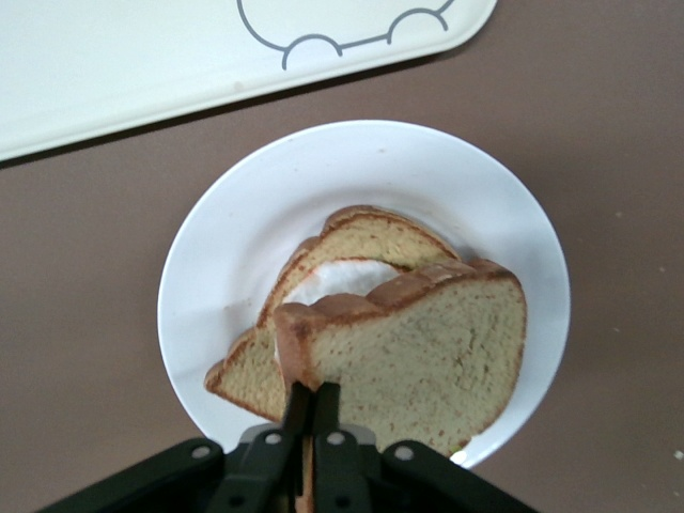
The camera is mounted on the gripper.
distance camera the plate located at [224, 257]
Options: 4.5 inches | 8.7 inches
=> 8.7 inches
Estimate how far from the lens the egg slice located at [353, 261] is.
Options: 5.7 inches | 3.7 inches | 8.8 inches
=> 8.8 inches
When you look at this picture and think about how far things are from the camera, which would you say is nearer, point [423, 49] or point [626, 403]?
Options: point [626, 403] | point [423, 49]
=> point [423, 49]
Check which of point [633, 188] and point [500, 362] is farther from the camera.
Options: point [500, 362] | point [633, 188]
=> point [633, 188]
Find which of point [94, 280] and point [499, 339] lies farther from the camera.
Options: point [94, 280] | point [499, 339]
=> point [94, 280]
